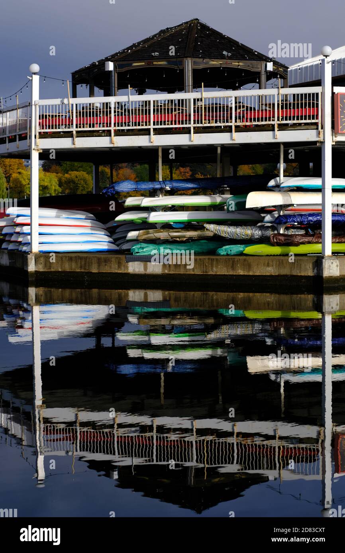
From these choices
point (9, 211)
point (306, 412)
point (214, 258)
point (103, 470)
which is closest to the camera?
point (103, 470)

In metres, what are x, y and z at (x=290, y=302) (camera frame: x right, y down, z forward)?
(2.81, 0.61, 17.64)

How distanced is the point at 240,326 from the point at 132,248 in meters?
8.85

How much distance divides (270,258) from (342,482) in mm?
14457

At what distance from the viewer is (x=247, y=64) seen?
2662 centimetres

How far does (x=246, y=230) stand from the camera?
22.0 m

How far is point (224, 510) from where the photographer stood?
18.1ft

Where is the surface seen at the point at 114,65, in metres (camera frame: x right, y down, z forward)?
(-2.09, -7.59, 26.47)

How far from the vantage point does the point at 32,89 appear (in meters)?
23.0

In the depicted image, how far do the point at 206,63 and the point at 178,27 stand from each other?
269 centimetres

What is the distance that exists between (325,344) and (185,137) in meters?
11.8

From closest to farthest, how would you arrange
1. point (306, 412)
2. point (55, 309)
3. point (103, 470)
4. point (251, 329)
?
point (103, 470) < point (306, 412) < point (251, 329) < point (55, 309)

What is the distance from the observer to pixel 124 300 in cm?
1812

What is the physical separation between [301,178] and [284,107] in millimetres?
2135

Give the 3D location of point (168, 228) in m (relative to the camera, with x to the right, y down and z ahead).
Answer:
(-0.13, -1.52, 23.30)

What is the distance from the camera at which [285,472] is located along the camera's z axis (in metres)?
6.33

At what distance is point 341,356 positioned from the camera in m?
10.9

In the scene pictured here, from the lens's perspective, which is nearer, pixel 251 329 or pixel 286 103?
pixel 251 329

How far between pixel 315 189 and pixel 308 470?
57.8 ft

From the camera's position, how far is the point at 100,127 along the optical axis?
2278 cm

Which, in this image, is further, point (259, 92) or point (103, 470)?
point (259, 92)
